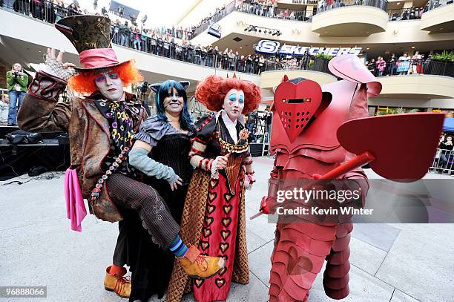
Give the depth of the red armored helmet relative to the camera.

approximately 1.37 m

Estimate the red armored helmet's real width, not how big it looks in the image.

approximately 0.31 m

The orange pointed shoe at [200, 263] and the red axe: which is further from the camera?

the orange pointed shoe

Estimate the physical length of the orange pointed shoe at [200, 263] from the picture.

approximately 0.30 m

